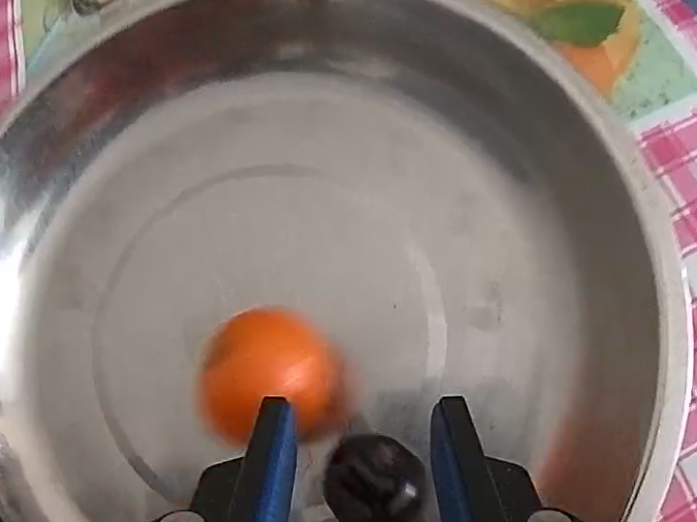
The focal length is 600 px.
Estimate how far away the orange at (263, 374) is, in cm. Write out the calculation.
True size ≈ 3.6 cm
Edge pixels: (200, 382), (338, 366)
Size in the image = √((338 − 200)² + (382 − 366)²) = 139 px
Depth = focal length × true size ÷ size in the image = 600 × 3.6 ÷ 139 = 15.5 cm
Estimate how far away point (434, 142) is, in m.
0.183
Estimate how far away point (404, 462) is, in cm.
14.0
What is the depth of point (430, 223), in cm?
17.7
